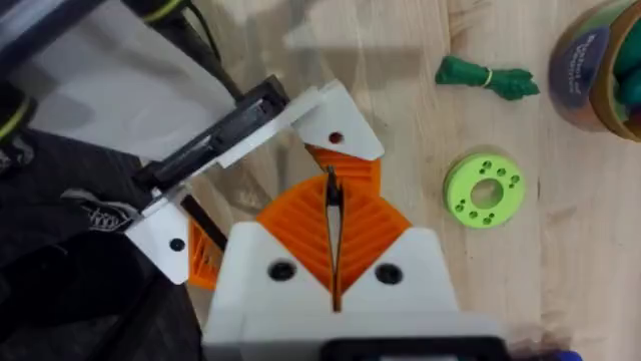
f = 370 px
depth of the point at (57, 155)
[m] 1.146 meters.
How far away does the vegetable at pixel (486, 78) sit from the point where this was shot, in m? 0.372 meters.
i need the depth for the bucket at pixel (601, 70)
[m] 0.309 meters.
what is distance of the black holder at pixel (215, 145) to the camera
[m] 0.208 meters.
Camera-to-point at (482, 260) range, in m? 0.463 meters.
